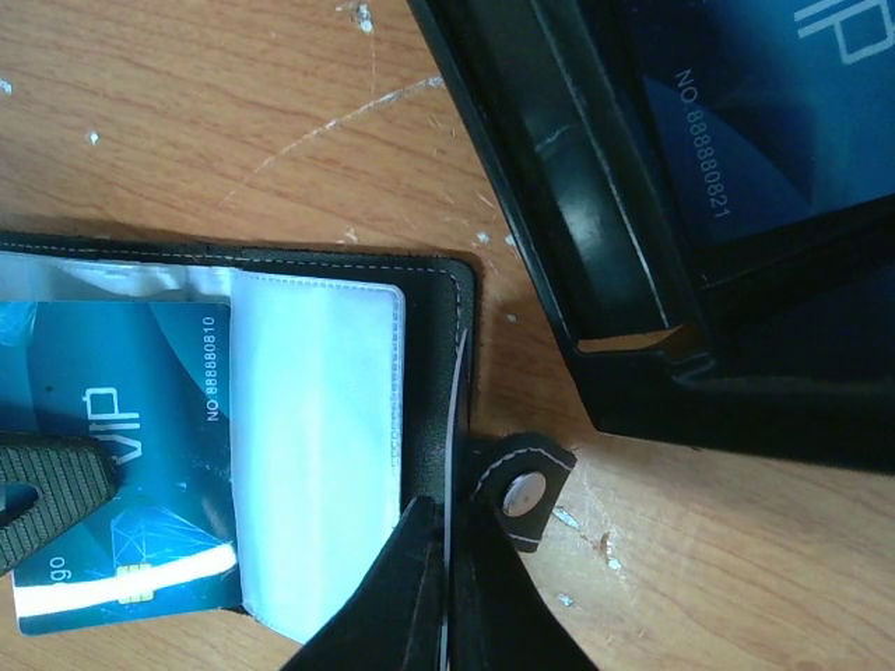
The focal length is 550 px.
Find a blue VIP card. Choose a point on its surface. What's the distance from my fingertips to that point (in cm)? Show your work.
Where the fingertips would meet: pixel (455, 519), depth ≈ 9.6 cm
Blue VIP card: pixel (132, 376), depth ≈ 13.0 cm
Forward = object depth - fingertip depth = 13.0 - 9.6 = 3.4 cm
Right of the fingertips ≈ -7.7 cm
Down from the fingertips ≈ -2.2 cm
Distance = sqrt(forward^2 + right^2 + down^2) = sqrt(3.4^2 + (-7.7)^2 + (-2.2)^2) = 8.7 cm
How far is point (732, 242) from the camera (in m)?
0.10
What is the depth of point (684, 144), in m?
0.10
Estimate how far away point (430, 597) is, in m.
0.07
